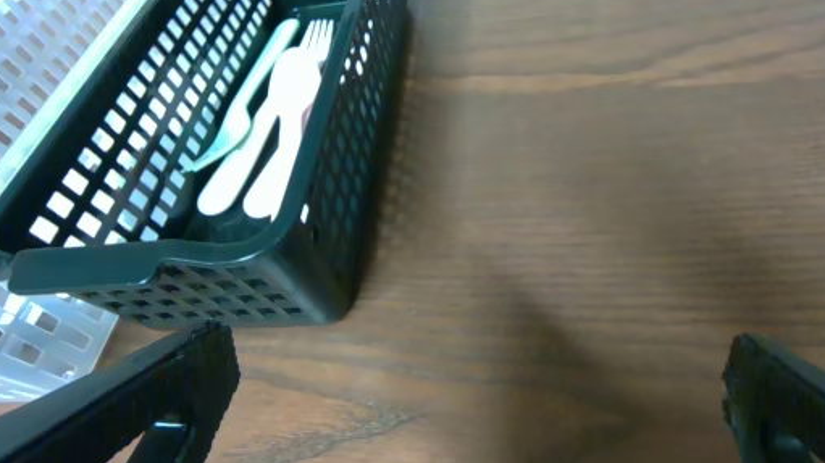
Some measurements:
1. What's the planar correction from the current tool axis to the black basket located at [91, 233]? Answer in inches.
left: 6.8 in, then down: 1.9 in
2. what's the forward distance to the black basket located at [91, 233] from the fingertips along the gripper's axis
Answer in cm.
about 12.6 cm
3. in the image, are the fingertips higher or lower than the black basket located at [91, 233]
lower
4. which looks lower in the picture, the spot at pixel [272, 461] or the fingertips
the spot at pixel [272, 461]
